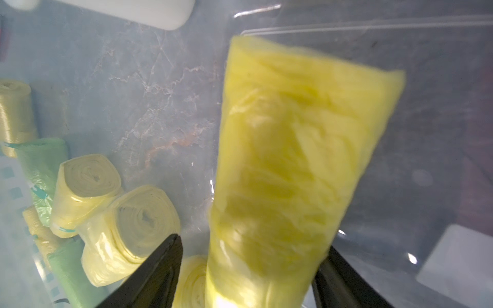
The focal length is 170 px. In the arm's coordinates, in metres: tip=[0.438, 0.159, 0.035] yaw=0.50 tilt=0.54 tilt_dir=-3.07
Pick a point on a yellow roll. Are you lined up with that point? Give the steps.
Yellow roll: at (89, 181)
Spot straight below the gripper: (262, 220)
Offset right in the picture ≈ -0.183 m
Offset up in the picture ≈ -0.004 m
Picture right, in the arm's axes = (cos(yaw), sin(yaw)) = (cos(0.50), sin(0.50)) = (0.878, 0.479)
Picture up, in the arm's axes = (-sin(yaw), cos(yaw)) = (-0.479, 0.878)
Move = offset right · picture right + offset up · picture up = -0.183 · (0.878, 0.479) + (-0.004) · (-0.479, 0.878) = (-0.159, -0.091) m
Target = tip + move = (0.438, 0.159) + (-0.159, -0.091) = (0.279, 0.068) m
Length of the move = √((-0.159)² + (-0.091)²) = 0.183 m
Lined up (within 0.02 m)? 0.183 ≥ 0.02, so no
